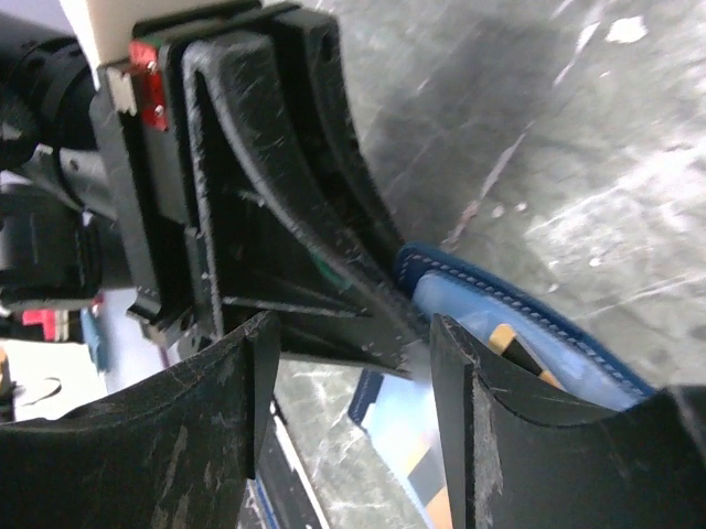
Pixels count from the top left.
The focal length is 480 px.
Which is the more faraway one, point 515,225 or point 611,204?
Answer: Point 515,225
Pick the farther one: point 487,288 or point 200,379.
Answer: Point 487,288
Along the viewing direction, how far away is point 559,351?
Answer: 12.7 cm
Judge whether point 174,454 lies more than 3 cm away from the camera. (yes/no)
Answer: Yes
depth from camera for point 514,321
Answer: 13.6 cm
